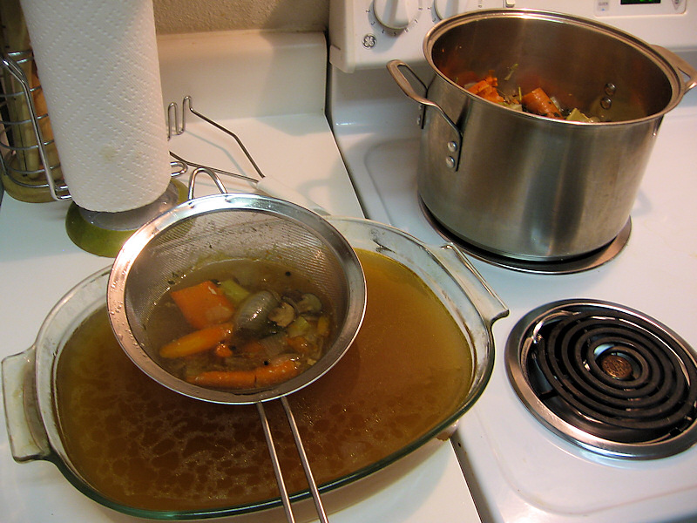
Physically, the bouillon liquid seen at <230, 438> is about 312mm in length.
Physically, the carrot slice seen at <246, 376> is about 87mm in length.
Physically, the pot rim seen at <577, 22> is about 259mm in length.
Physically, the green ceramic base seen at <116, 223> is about 115mm in length.
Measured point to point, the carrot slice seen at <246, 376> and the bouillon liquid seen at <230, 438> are 56mm apart.
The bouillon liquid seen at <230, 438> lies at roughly 625mm from the camera.
